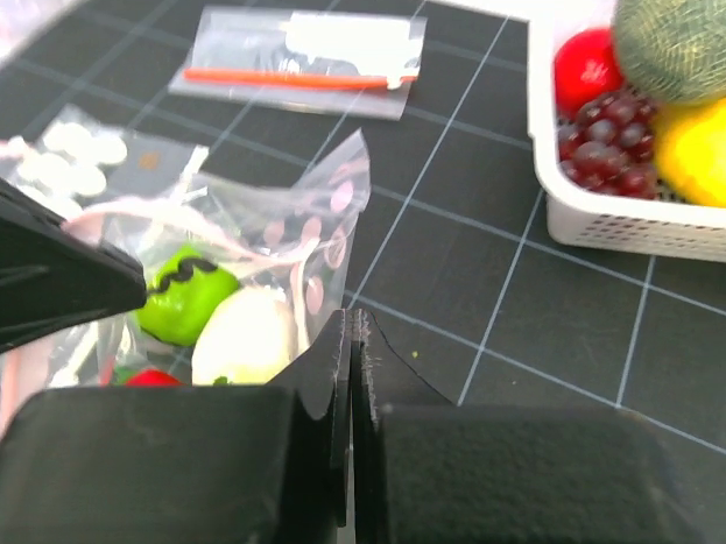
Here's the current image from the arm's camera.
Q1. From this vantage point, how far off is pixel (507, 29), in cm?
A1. 52.7cm

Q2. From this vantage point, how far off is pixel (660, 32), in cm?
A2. 30.2cm

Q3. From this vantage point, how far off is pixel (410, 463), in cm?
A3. 3.1cm

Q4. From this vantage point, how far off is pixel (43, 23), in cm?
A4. 56.9cm

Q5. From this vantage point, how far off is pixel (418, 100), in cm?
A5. 48.1cm

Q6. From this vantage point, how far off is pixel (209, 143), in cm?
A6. 46.7cm

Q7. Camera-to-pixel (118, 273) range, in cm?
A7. 15.9cm

